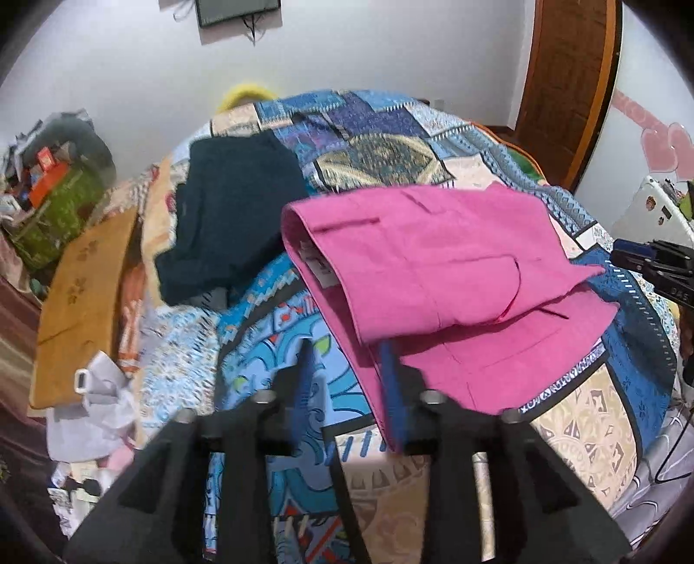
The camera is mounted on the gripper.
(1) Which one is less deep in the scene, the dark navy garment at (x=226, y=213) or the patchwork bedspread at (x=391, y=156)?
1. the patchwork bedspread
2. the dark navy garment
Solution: 2
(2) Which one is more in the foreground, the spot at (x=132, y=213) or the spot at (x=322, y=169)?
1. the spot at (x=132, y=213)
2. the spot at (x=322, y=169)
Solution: 2
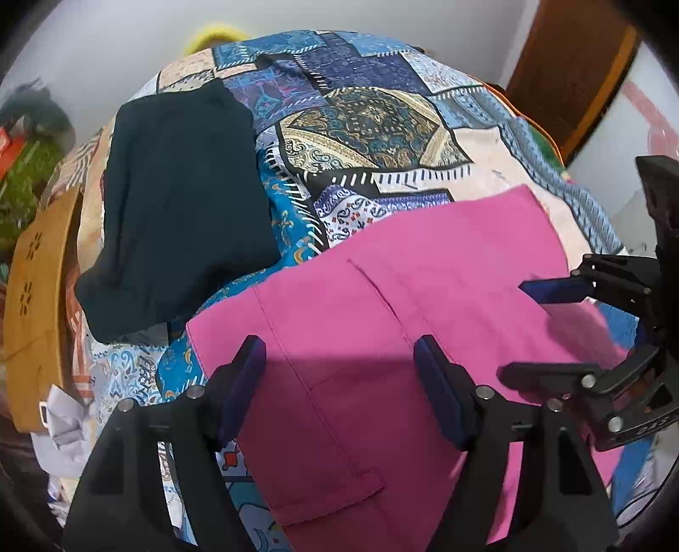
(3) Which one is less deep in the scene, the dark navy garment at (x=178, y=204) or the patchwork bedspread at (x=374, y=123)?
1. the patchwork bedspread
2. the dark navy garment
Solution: 2
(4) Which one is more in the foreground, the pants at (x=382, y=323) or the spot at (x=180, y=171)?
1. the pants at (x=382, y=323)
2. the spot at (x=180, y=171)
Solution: 1
